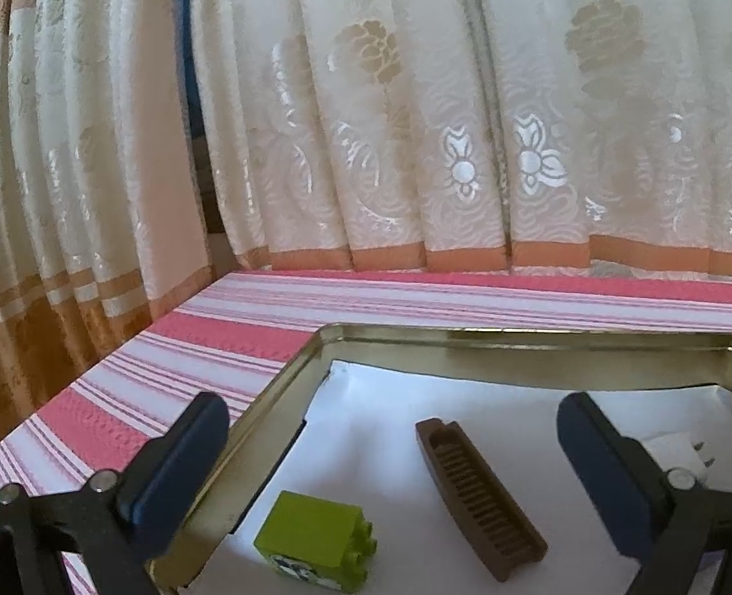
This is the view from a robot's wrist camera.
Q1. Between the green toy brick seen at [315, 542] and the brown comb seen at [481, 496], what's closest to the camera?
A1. green toy brick

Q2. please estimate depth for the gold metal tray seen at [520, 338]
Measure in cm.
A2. 22.8

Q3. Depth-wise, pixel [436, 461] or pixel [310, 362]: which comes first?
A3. pixel [436, 461]

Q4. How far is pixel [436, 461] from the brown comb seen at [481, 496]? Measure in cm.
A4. 3.2

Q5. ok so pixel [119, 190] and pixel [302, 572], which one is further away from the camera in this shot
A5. pixel [119, 190]

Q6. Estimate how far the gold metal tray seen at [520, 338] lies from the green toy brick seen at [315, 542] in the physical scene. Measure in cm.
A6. 16.5

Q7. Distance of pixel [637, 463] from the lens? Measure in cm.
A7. 6.3

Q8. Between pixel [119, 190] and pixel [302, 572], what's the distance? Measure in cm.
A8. 62.4

